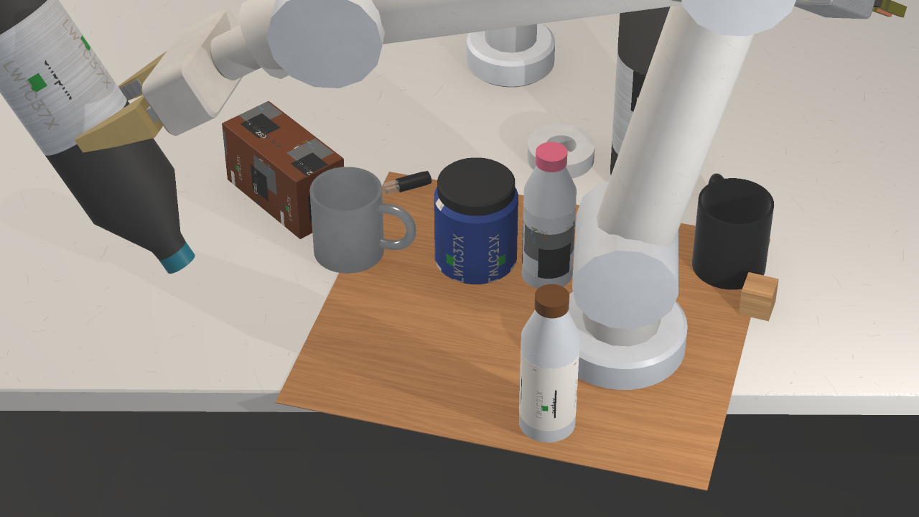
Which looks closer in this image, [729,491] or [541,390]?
[541,390]

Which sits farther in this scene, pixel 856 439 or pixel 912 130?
pixel 856 439

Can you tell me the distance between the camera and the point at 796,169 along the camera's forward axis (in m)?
2.097

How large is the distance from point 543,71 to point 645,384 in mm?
495

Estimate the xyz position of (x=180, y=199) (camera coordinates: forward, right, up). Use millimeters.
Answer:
(2062, -290, 62)

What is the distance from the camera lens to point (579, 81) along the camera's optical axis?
221.7cm

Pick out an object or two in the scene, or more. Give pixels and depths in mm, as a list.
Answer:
- jar (476, 220): 1900 mm
- mug (352, 220): 1929 mm

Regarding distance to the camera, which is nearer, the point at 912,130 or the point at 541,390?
the point at 541,390

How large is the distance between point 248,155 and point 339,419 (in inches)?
44.47

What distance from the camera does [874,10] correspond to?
2.098 m

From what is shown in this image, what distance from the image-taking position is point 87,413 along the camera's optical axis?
310.2 centimetres

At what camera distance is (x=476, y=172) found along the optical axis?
1.927 meters

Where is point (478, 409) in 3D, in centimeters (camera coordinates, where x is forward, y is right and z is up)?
(182.9, 1.8, -13.9)

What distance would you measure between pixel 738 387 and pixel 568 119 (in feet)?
1.433

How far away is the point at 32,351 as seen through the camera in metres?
1.890

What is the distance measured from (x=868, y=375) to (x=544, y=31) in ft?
1.936

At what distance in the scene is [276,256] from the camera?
1.993 metres

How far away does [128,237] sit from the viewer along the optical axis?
1.787 meters
